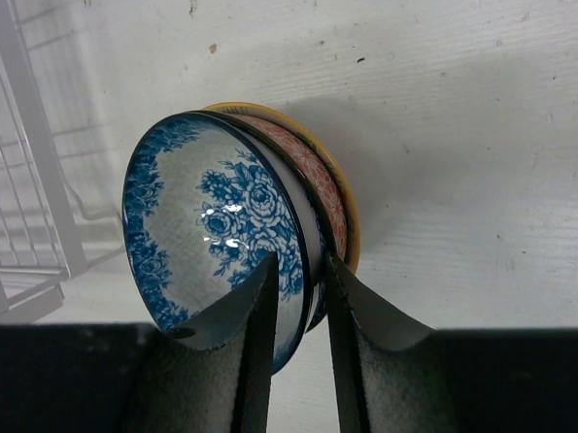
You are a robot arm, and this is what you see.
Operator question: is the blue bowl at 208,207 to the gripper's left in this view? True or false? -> True
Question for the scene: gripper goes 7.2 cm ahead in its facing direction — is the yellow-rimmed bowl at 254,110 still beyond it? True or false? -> False
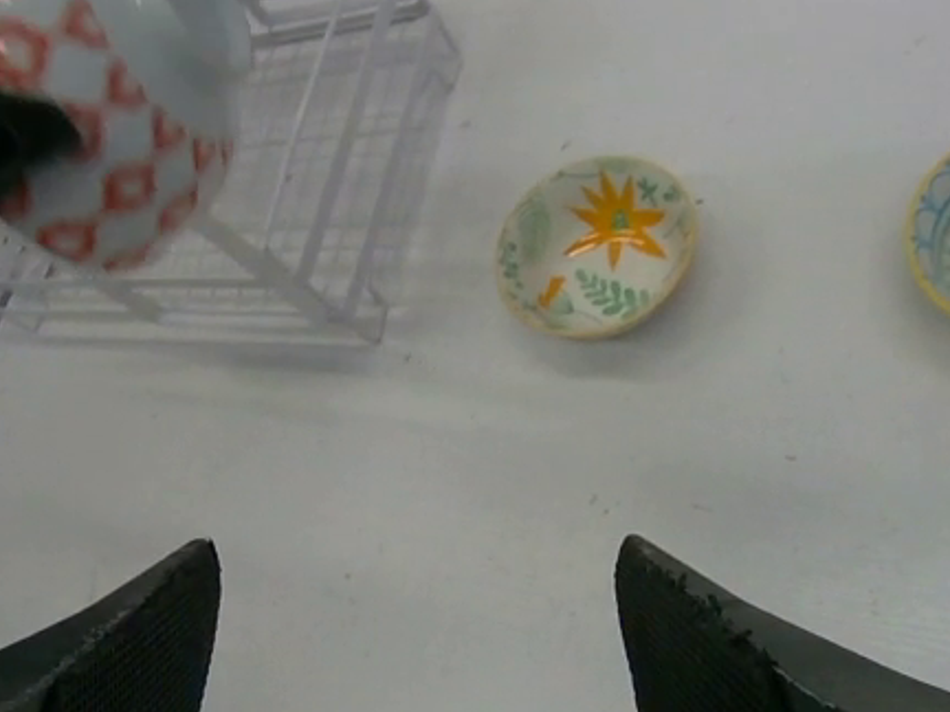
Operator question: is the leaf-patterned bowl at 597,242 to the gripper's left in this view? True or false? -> False
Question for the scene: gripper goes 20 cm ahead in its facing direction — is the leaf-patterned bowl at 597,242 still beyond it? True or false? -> True
